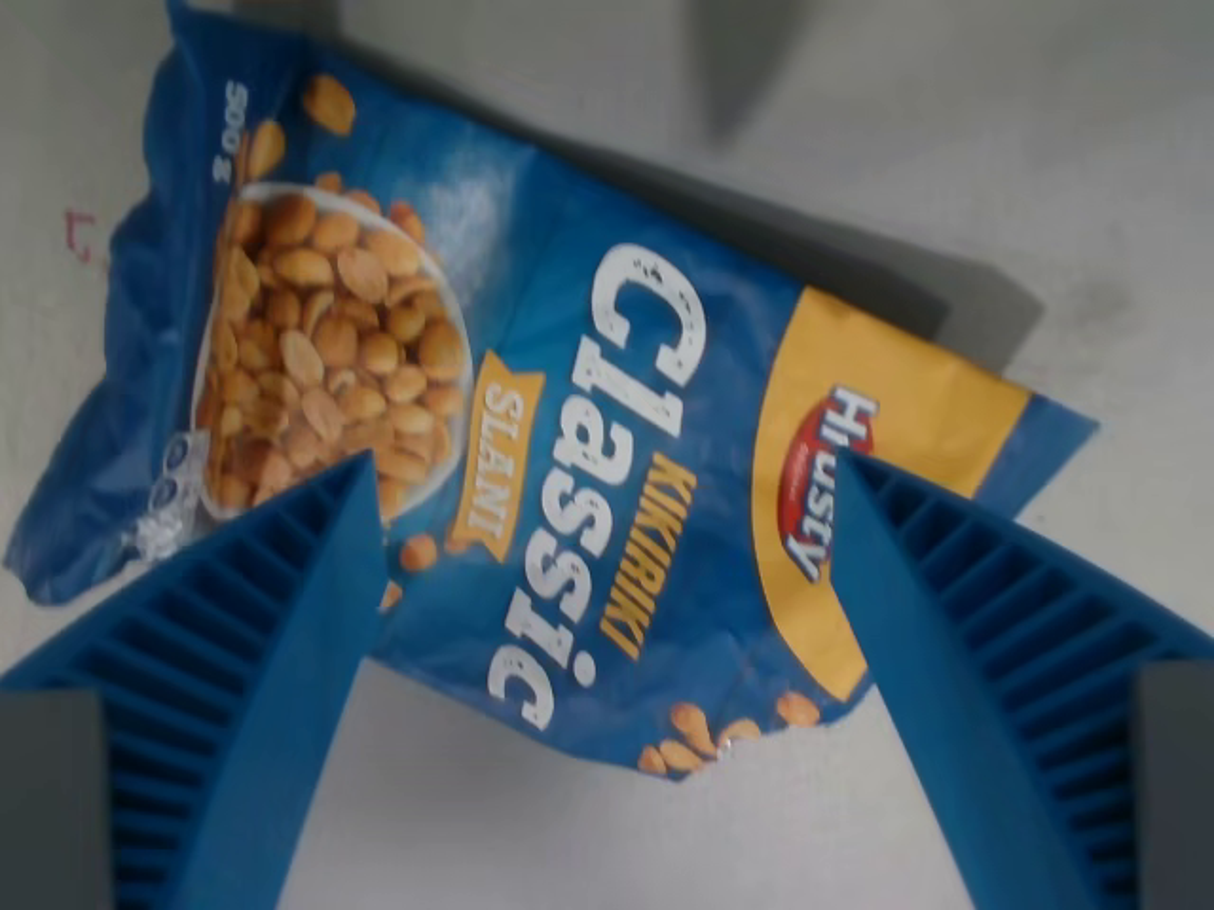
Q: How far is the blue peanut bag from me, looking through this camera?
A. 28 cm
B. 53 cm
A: A.
